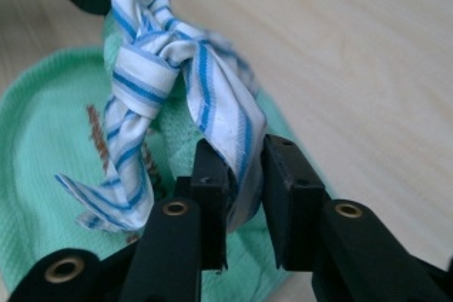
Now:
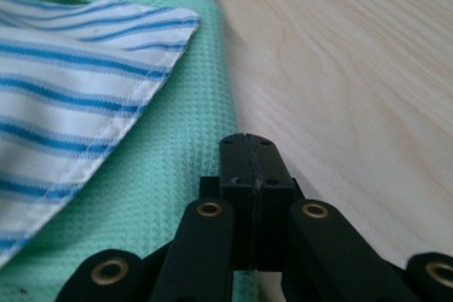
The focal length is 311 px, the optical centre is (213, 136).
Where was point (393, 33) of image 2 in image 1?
[424, 38]
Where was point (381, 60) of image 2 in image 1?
[417, 56]
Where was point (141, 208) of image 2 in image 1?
hidden
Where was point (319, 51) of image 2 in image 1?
[370, 50]
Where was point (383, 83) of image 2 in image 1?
[421, 71]
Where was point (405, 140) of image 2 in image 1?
[441, 107]
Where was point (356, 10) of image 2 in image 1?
[395, 23]
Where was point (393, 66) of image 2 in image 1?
[427, 59]
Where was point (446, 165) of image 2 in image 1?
out of view
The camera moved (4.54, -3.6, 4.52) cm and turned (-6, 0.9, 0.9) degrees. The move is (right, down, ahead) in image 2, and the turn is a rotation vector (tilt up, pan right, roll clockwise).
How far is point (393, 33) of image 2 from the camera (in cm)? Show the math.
In image 1: (424, 38)
Lens distortion: small
Without the rotation = (424, 38) rotated by (6, -0.9, -0.9) degrees = (423, -1)
Disparity in y = -1 − 33 = -34 px
Pixels from centre = -1 − 136 = -137 px
Depth = (focal length × move down − pixels from centre × move ahead) / disparity = (311 × (-3.6) − (-137) × 4.52) / (-34) = (-1119.6 − (-619.24)) / (-34) = -500.36 / (-34) = 14.7 cm
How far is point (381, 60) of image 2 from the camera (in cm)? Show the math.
In image 1: (417, 56)
Lens distortion: small
Without the rotation = (417, 56) rotated by (6, -0.9, -0.9) degrees = (415, 18)
Disparity in y = 18 − 60 = -42 px
Pixels from centre = 18 − 136 = -118 px
Depth = (focal length × move down − pixels from centre × move ahead) / disparity = (311 × (-3.6) − (-118) × 4.52) / (-42) = (-1119.6 − (-533.36)) / (-42) = -586.24 / (-42) = 14.0 cm
